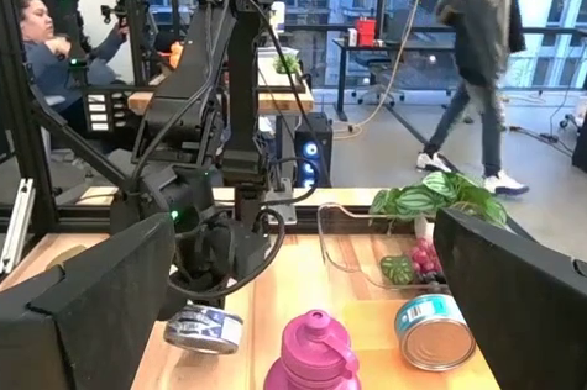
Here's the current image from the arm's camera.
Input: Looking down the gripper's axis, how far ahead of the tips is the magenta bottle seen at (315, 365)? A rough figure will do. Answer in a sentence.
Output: To be level with the magenta bottle seen at (315, 365), the gripper must still advance 4 inches.
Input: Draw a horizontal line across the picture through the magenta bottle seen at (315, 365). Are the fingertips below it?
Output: No.
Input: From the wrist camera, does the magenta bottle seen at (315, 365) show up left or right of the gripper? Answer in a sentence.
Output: In the photo, the magenta bottle seen at (315, 365) is found to the right of the gripper.
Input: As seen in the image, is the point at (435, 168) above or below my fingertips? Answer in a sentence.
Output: In the image, the point at (435, 168) is above the fingertips.
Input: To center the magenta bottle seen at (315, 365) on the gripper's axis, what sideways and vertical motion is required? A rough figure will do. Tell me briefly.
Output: It's 1 inch right and 6 inches down.
